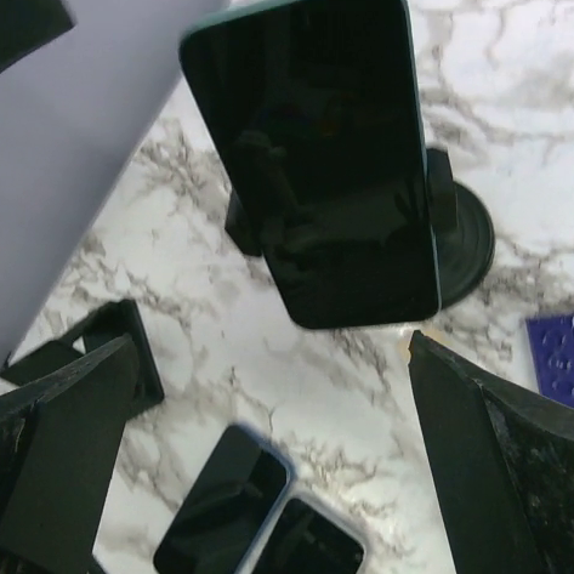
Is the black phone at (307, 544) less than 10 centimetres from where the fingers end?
No.

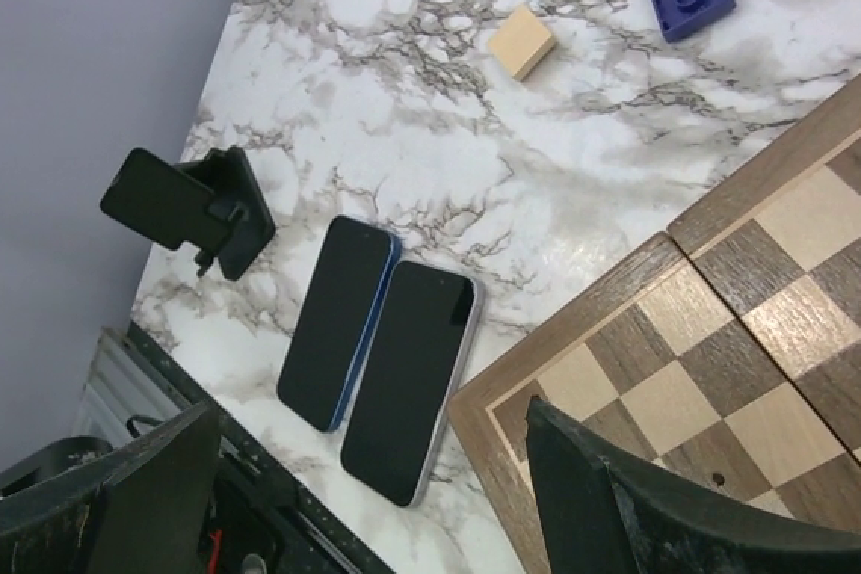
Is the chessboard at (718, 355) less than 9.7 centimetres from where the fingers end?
No.

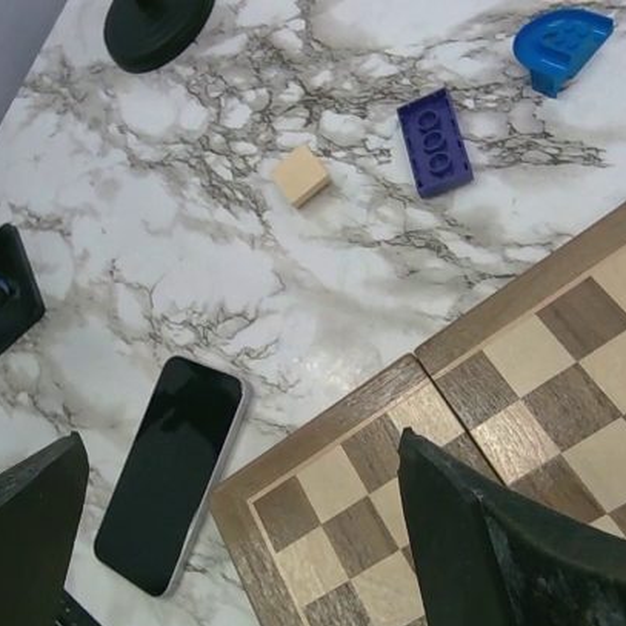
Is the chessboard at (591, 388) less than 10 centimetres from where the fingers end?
No.

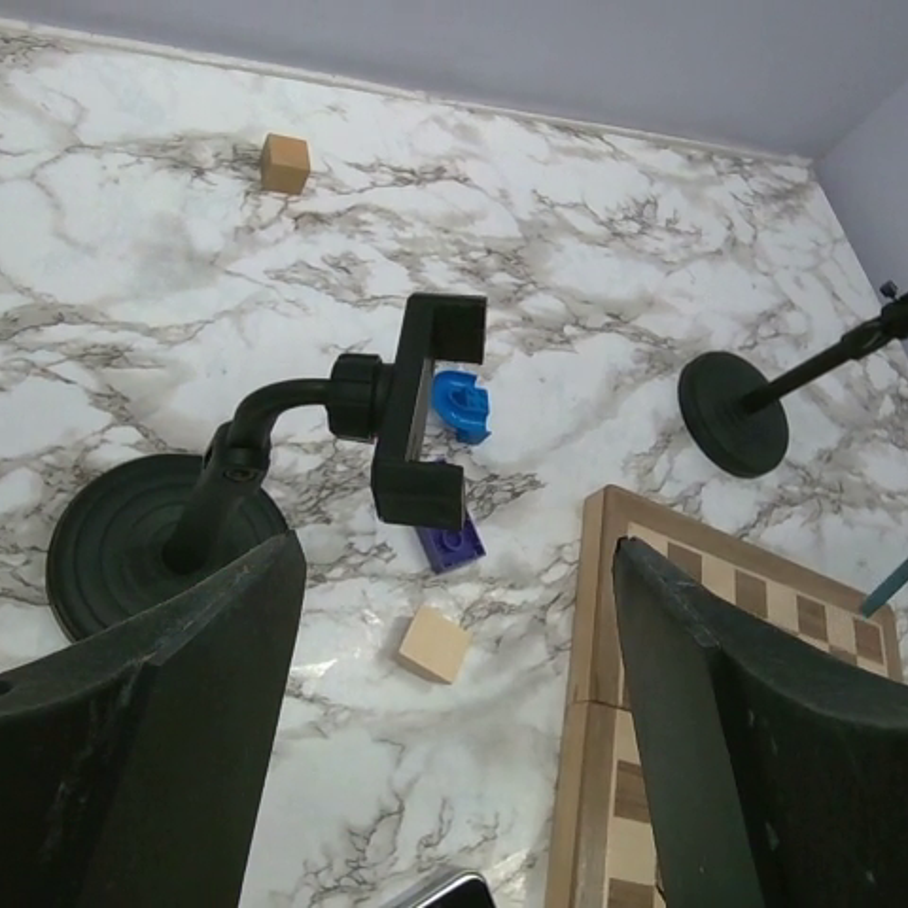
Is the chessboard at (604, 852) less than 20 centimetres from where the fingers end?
No.

